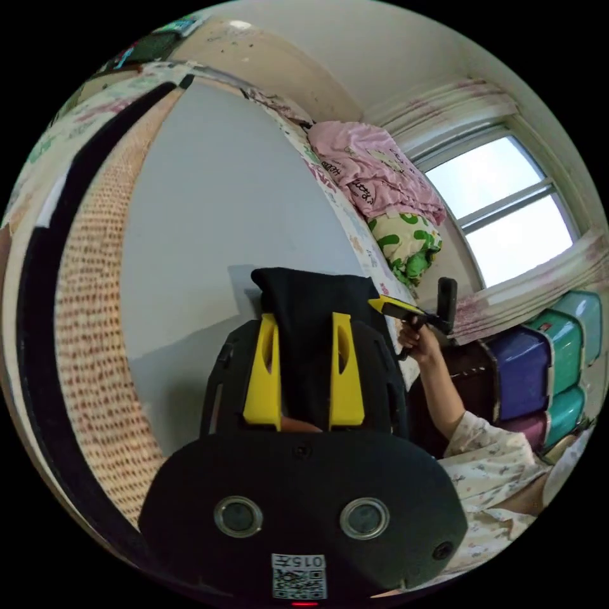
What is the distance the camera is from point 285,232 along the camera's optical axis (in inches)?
10.90

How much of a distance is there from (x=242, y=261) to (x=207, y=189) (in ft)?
0.392

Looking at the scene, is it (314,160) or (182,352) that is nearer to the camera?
(182,352)

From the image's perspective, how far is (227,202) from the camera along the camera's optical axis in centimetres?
20.3

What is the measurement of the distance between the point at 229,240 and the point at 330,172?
41.34 inches

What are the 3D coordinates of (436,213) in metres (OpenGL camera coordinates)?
(1.044, 0.790, -1.092)

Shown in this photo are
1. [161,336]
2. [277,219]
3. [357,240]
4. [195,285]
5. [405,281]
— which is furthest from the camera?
[405,281]

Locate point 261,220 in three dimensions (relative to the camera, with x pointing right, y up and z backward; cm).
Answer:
(-6.8, 13.6, -24.3)

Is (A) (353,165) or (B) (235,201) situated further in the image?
(A) (353,165)

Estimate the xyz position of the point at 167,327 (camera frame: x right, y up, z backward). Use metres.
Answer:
(-0.107, -0.012, -0.112)

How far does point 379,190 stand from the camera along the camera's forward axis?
90.1 centimetres

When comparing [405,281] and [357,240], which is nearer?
[357,240]

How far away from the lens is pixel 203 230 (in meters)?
0.165

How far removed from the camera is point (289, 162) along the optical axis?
1.501ft

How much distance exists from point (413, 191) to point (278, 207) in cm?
122.3

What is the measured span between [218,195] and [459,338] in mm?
1846

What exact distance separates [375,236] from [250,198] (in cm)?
98.2

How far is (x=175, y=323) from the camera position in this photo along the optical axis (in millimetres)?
118

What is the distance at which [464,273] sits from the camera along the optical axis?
1.328 m

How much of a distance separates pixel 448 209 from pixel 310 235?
6.864ft

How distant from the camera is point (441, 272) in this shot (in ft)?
4.768

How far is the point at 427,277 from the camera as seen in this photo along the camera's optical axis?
1.536m

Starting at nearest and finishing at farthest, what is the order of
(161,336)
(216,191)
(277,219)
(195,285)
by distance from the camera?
(161,336) < (195,285) < (216,191) < (277,219)
